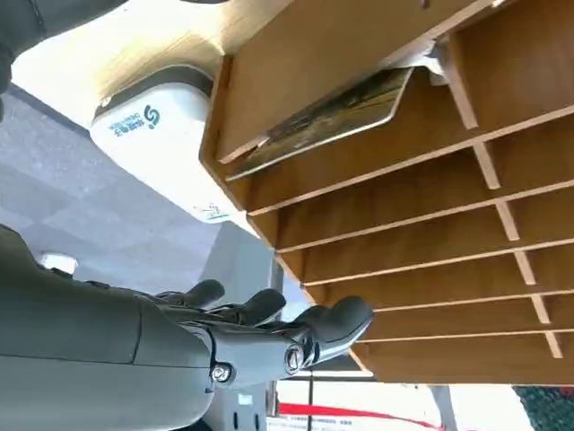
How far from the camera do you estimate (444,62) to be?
123 mm

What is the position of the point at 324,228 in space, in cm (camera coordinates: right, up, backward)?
(1.7, -0.6, -18.2)

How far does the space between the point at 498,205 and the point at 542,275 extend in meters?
0.044

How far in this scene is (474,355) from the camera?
216 millimetres

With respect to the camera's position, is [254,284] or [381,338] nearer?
[381,338]

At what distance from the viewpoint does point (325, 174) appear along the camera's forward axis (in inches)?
6.41

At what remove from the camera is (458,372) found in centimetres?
21.7

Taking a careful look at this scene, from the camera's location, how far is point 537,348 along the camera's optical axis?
202 millimetres

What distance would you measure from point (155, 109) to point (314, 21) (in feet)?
0.314

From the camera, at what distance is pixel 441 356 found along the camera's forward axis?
22.5cm

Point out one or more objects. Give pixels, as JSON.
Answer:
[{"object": "white sensor", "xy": [161, 134]}, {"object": "card", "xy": [333, 112]}]

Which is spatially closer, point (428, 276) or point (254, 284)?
point (428, 276)

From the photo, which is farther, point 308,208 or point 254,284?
point 254,284

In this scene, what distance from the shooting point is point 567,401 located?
0.629 m

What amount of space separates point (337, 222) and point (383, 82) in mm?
71

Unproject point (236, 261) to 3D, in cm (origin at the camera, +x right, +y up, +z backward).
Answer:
(-18.5, -16.6, -138.9)

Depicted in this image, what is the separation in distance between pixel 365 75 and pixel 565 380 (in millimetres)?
173

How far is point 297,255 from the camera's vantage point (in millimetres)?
207
